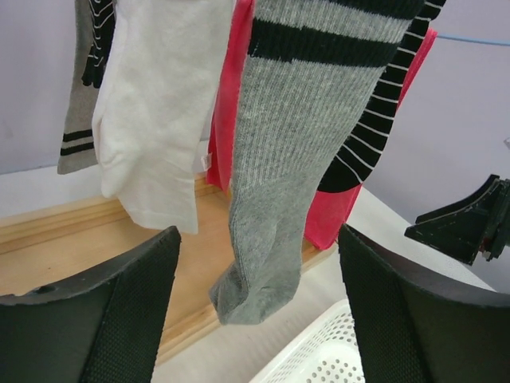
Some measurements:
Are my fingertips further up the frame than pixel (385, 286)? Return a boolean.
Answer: True.
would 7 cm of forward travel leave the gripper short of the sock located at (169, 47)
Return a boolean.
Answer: True
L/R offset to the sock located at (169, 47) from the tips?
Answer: Left by 5.6 cm.
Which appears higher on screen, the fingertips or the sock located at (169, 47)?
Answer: The sock located at (169, 47).
